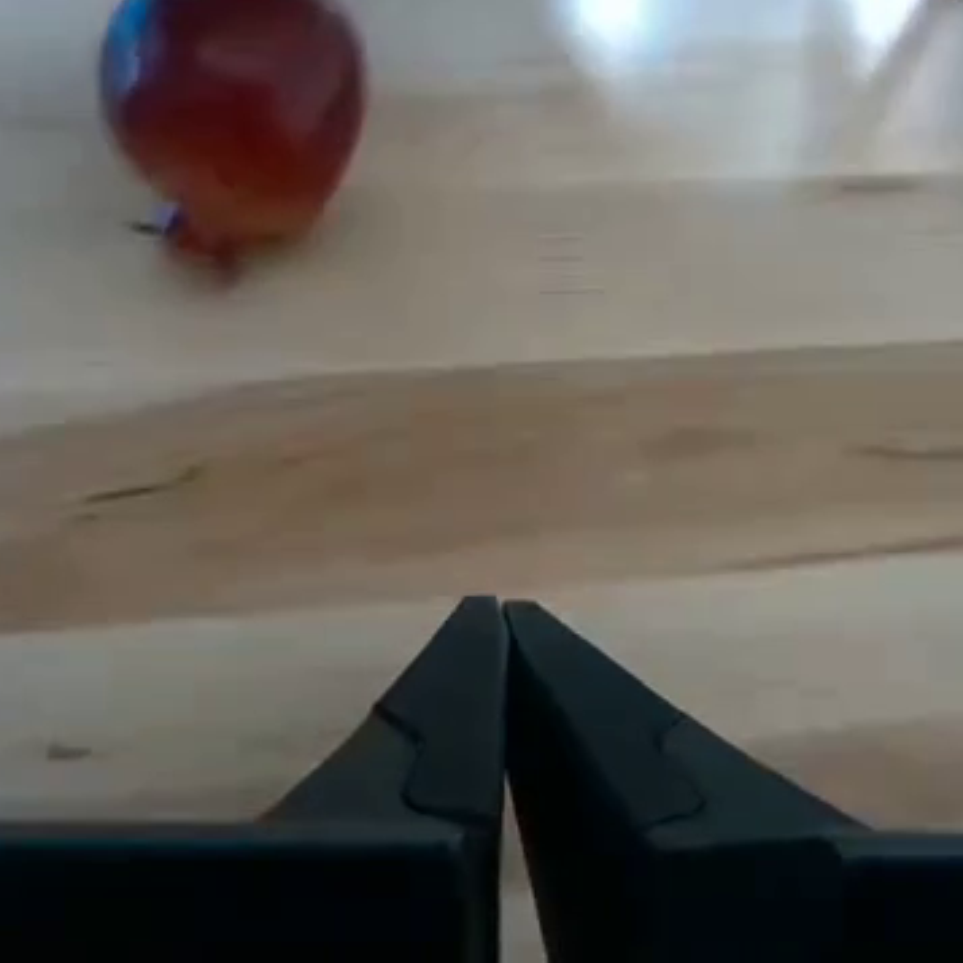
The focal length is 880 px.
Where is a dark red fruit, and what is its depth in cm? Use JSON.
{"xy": [233, 106], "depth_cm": 14.1}
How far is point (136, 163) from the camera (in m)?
0.146
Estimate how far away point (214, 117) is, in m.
0.140
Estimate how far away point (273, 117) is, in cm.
14.6
